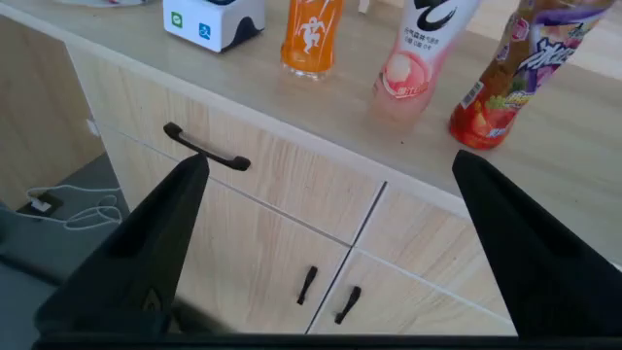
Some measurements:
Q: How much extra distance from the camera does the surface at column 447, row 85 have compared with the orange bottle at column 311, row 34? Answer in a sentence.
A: Compared with the orange bottle at column 311, row 34, the surface at column 447, row 85 is farther from the lens by 11.0 cm.
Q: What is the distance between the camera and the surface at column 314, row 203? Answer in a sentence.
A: The surface at column 314, row 203 is at a depth of 41.6 cm.
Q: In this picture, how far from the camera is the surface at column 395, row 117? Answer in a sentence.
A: The surface at column 395, row 117 has a depth from the camera of 36.0 cm.
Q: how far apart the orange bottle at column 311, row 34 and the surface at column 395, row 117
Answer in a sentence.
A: The direct distance between the orange bottle at column 311, row 34 and the surface at column 395, row 117 works out to 13.3 cm.
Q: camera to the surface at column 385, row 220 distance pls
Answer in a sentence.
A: The distance between the camera and the surface at column 385, row 220 comes out to 38.0 cm.
